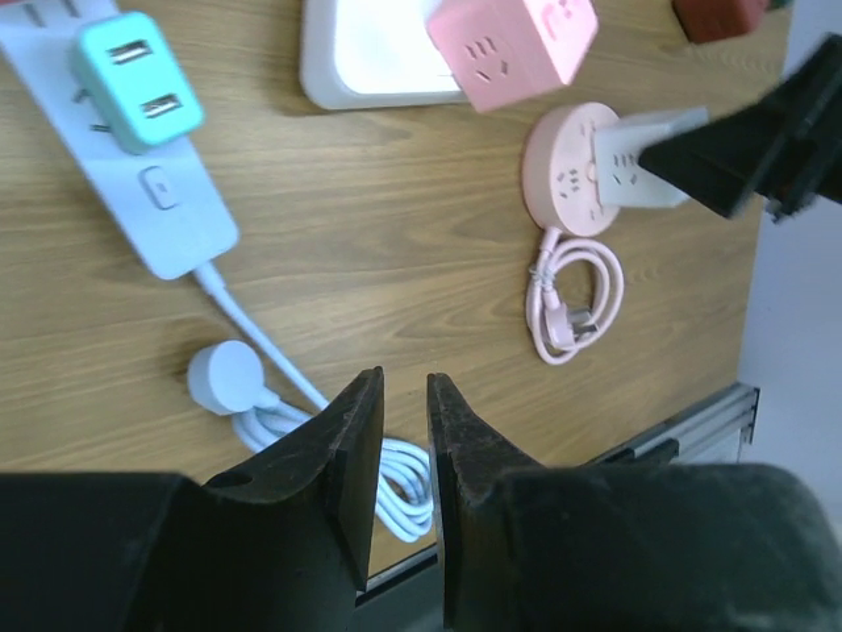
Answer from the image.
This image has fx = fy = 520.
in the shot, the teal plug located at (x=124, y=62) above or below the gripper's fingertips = above
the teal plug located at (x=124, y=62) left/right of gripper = left
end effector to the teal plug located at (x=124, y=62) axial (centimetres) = 9.3
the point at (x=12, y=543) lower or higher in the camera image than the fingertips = lower
